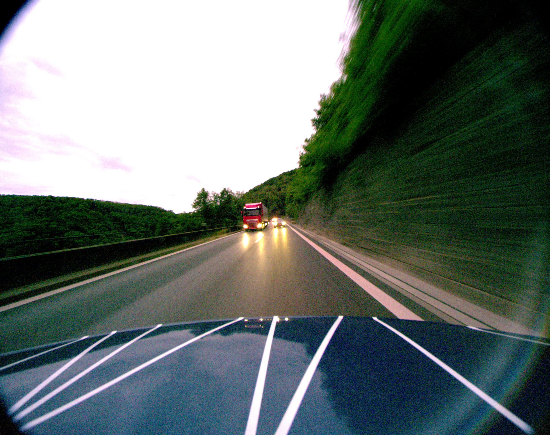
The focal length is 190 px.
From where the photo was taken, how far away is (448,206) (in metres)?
3.84

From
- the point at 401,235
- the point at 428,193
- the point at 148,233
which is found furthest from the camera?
the point at 148,233

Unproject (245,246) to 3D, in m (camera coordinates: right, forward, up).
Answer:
(-1.86, 11.81, -1.66)

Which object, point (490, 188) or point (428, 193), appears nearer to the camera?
point (490, 188)

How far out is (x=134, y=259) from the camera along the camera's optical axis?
8.30 meters

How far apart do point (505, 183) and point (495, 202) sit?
1.00ft

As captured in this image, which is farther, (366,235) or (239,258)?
(239,258)

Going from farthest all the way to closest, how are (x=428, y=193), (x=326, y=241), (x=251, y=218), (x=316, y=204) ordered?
(x=251, y=218) > (x=316, y=204) > (x=326, y=241) > (x=428, y=193)

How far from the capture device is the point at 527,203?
261 centimetres

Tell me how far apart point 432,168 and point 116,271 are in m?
9.81

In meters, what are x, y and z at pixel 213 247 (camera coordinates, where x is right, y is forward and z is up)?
(-3.98, 12.32, -1.75)

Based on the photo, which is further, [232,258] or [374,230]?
[232,258]

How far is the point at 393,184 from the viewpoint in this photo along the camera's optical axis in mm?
5953

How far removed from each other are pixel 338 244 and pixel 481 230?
22.8 ft

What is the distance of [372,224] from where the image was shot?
22.3ft

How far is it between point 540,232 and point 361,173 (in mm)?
6808

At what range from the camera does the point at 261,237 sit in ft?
56.5

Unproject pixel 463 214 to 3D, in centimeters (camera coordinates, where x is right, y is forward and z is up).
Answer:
(339, 349, 10)

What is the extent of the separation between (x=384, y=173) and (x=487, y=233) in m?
4.11

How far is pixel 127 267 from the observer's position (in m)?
7.06

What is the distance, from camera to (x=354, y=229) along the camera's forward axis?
8.30 m

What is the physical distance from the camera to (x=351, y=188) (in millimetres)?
9845

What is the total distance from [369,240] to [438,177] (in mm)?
2987
